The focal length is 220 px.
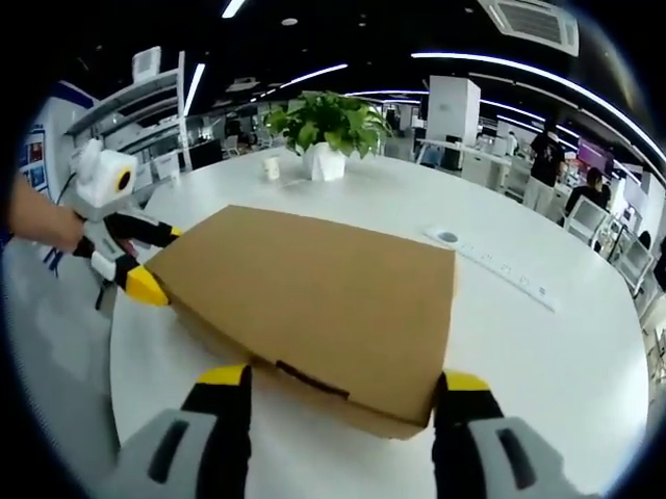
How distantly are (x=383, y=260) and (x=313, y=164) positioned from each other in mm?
569

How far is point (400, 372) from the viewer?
9.3 cm

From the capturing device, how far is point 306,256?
0.167 meters

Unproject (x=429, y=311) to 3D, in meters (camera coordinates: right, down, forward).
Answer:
(0.052, 0.026, 0.122)

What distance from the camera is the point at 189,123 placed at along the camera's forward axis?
4.067m

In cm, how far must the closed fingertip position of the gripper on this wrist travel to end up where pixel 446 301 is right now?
6.5

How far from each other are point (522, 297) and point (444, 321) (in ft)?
0.851

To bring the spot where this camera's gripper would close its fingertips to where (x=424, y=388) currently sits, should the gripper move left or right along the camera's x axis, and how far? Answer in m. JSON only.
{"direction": "right", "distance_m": 0.026}

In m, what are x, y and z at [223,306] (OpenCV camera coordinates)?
(-0.077, 0.025, 0.125)

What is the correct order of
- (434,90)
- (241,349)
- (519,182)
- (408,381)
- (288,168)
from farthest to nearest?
1. (434,90)
2. (519,182)
3. (288,168)
4. (241,349)
5. (408,381)

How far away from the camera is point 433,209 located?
1.615 feet

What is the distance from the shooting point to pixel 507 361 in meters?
0.179

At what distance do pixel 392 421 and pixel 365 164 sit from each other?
0.956 meters

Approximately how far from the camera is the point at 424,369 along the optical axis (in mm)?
93

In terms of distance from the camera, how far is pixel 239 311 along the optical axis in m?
0.123

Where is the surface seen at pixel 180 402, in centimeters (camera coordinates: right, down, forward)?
(-16.1, 13.5, 14.2)

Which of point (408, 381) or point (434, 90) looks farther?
point (434, 90)

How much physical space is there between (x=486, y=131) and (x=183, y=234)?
678.0cm

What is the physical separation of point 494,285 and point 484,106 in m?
6.959

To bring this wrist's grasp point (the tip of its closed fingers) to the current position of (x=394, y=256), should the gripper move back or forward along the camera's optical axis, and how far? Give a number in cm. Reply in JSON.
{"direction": "forward", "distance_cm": 3.8}

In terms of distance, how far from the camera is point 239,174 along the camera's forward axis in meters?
0.840

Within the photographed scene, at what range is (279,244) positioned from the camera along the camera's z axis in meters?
0.181

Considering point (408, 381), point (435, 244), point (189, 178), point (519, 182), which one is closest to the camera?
point (408, 381)

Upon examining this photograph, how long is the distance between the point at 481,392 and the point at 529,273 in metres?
0.368

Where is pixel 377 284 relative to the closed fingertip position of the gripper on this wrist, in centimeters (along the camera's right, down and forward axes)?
(1.1, -4.5, 1.4)

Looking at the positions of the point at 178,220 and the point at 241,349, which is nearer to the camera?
the point at 241,349

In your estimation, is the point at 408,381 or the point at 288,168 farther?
the point at 288,168
